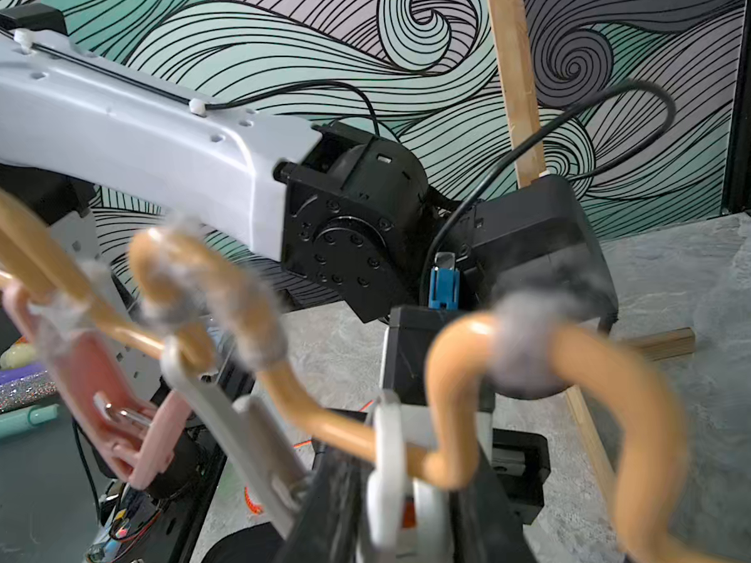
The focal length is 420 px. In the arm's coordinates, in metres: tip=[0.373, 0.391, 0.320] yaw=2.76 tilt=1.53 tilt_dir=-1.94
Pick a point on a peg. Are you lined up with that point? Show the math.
Peg: at (388, 457)
Going straight down, the gripper lands at: (399, 483)
Error right in the picture ≈ 0.003 m
Error up in the picture ≈ -0.006 m (measured parallel to the ground, though from here the point appears above the landing spot)
Picture right, in the arm's axes = (cos(yaw), sin(yaw)) = (cos(2.76), sin(2.76)) = (-0.928, 0.372)
Picture up, in the arm's axes = (-sin(yaw), cos(yaw)) = (-0.372, -0.928)
Move = error right × picture right + error up × picture up = 0.003 × (-0.928, 0.372) + (-0.006) × (-0.372, -0.928) = (-0.001, 0.007) m
New position = tip + move = (0.373, 0.391) + (-0.001, 0.007) = (0.372, 0.398) m
Length of the move = √((-0.001)² + 0.007²) = 0.007 m
Lined up (within 0.02 m)? 0.007 < 0.02, so yes
